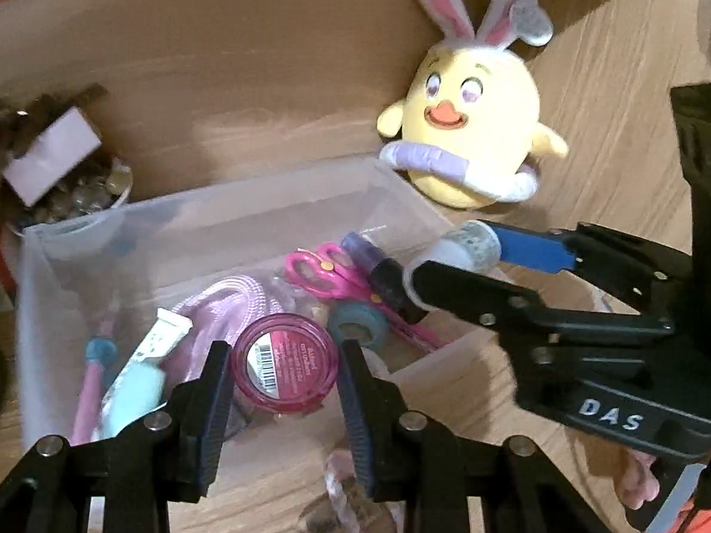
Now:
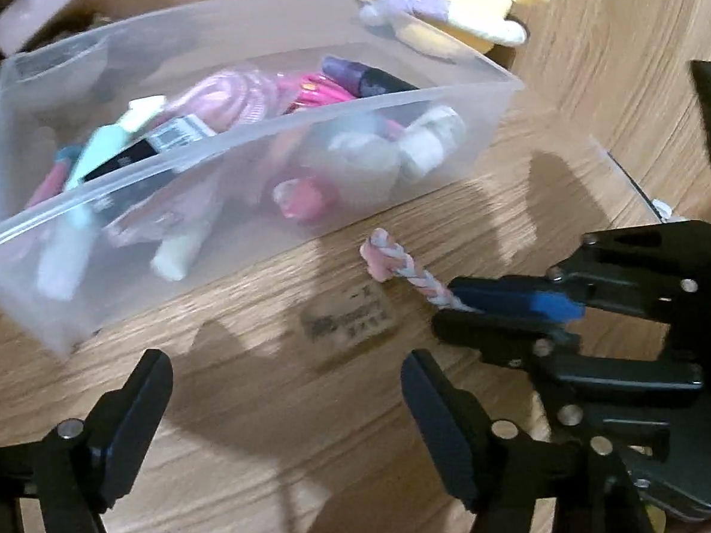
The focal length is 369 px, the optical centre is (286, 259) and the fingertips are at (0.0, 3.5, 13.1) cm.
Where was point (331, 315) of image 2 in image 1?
[330, 518]
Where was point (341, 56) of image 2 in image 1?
[357, 226]
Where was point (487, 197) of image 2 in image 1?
[487, 372]
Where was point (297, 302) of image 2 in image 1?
[303, 502]
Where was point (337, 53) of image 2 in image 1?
[353, 220]
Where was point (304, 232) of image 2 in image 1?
[309, 441]
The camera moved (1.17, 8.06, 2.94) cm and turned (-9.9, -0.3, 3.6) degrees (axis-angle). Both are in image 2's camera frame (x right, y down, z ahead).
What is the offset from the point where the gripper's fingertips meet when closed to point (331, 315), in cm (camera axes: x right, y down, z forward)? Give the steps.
Same point in image 1: (330, 518)
Lens distortion: too large to triangulate
Depth by eye ~ 15.2 cm
Right of the camera = (x - centre x) * depth / focal length = (331 - 286) * 15.2 / 369 = 1.9 cm
Down from the camera = (y - centre y) * depth / focal length = (315 - 259) * 15.2 / 369 = 2.3 cm
From the fingertips = (right, down, depth) - fingertips = (1.9, 2.3, 15.2) - (0.0, 3.5, 13.1) = (1.9, -1.2, 2.1) cm
Between the fingers? no
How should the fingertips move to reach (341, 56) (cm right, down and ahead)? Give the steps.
Same point in image 1: (357, 226)
Lens distortion: too large to triangulate
Depth by eye ~ 27.3 cm
Right of the camera ~ 4.6 cm
Down from the camera ~ -17.0 cm
From the fingertips = (right, down, depth) - fingertips = (4.6, -17.0, 27.3) - (0.0, 3.5, 13.1) = (4.6, -20.5, 14.2) cm
Between the fingers? no
